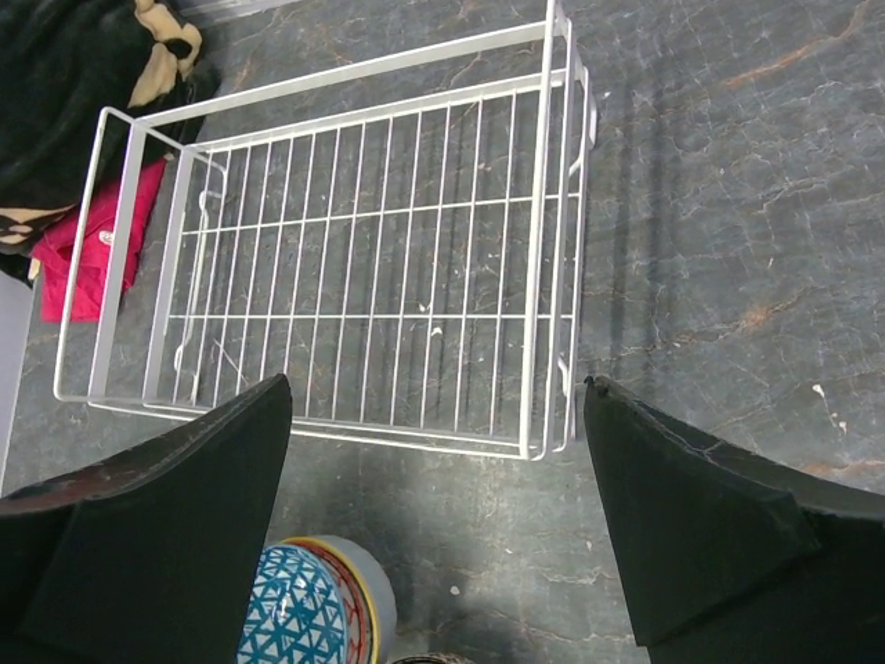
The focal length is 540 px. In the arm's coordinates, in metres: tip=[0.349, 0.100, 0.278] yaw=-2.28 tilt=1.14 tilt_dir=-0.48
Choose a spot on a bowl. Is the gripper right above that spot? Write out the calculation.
Bowl: pixel (296, 621)
Going straight down, the gripper lands at: (598, 423)
Offset right in the image ≈ -0.167 m
Offset up in the image ≈ -0.122 m
Image right, in the arm's axes = (cos(yaw), sin(yaw)) = (cos(-2.28), sin(-2.28)) = (-0.651, -0.759)
Image up, in the arm's axes = (-sin(yaw), cos(yaw)) = (0.759, -0.651)
Move = offset right * image right + offset up * image up = -0.167 * (-0.651, -0.759) + (-0.122) * (0.759, -0.651) = (0.016, 0.206) m
New position = tip + move = (0.349, 0.100) + (0.016, 0.206) = (0.365, 0.306) m
Length of the move = sqrt(0.016^2 + 0.206^2) = 0.207 m
Lined up (within 0.02 m)? 0.207 >= 0.02, so no
